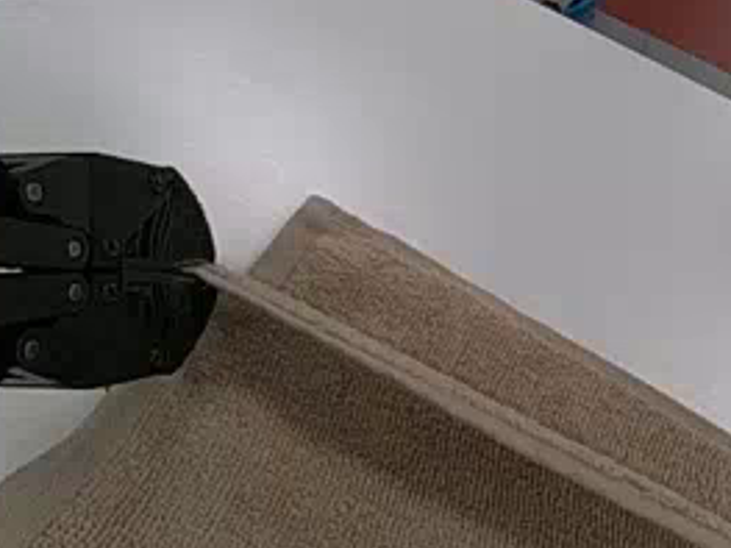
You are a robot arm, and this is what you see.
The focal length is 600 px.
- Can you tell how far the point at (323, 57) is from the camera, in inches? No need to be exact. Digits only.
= 11
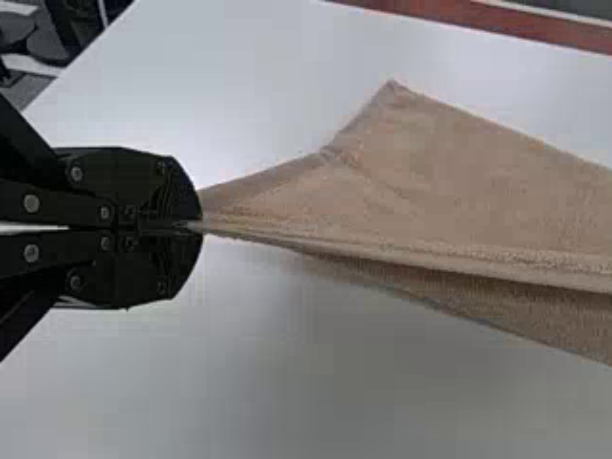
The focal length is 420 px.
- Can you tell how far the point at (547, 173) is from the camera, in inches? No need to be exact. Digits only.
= 14
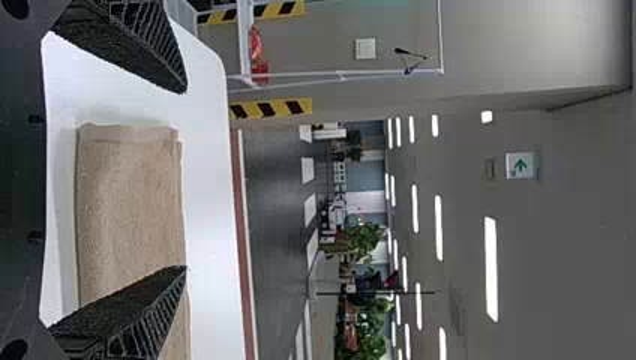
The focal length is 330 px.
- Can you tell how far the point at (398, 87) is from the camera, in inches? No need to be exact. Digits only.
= 81
